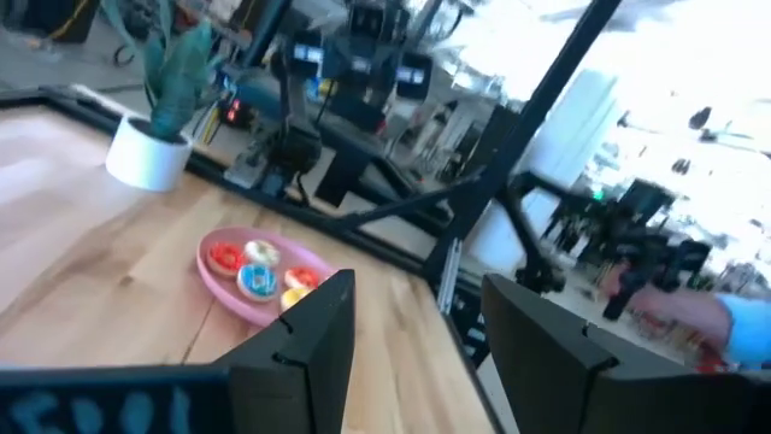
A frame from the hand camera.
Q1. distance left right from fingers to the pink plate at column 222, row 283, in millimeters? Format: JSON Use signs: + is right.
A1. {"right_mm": -199}

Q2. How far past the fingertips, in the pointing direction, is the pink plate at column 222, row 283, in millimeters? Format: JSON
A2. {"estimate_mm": 289}

